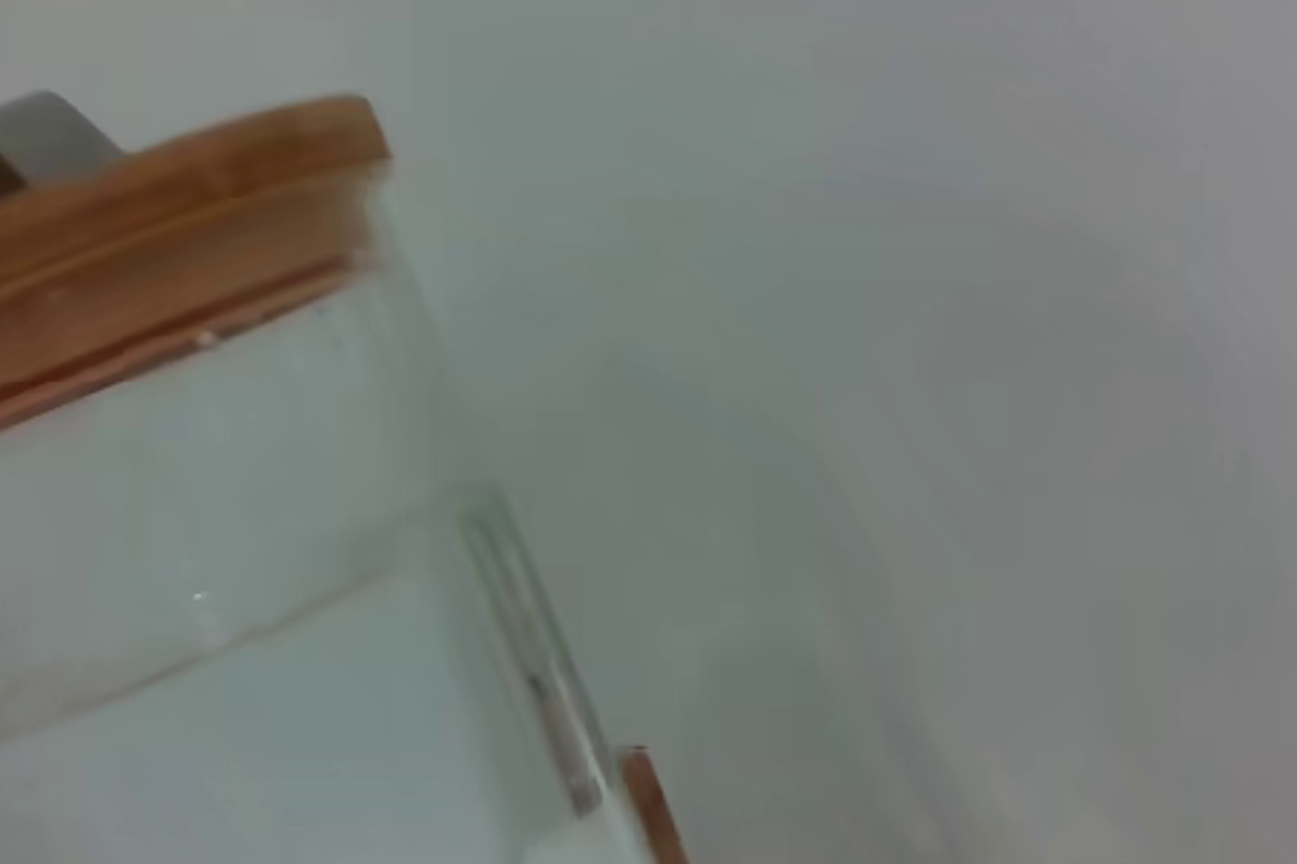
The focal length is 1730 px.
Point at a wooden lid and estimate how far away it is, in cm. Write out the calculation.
Location: (47, 239)
Opposite edges: (24, 194), (60, 284)
Apparent size = √((60 - 24)² + (284 - 194)²) = 97 px
Actual size ≈ 1.8 cm
Distance from the camera = focal length × actual size / apparent size = 1730 × 1.8 / 97 = 32.1 cm
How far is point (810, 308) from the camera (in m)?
0.470
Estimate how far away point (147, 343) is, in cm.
34.9
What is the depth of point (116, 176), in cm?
34.0
